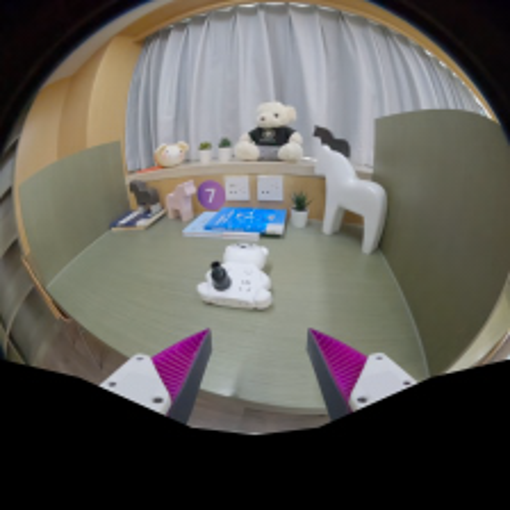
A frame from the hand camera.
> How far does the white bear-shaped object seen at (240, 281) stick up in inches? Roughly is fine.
About 3 inches.
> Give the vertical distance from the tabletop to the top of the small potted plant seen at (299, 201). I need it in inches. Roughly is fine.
About 4 inches.
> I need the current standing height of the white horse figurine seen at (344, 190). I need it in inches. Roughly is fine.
About 9 inches.
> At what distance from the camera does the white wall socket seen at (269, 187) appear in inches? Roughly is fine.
About 25 inches.
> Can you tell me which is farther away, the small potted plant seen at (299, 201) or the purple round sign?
The purple round sign.
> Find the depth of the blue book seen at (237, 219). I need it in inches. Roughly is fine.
About 24 inches.
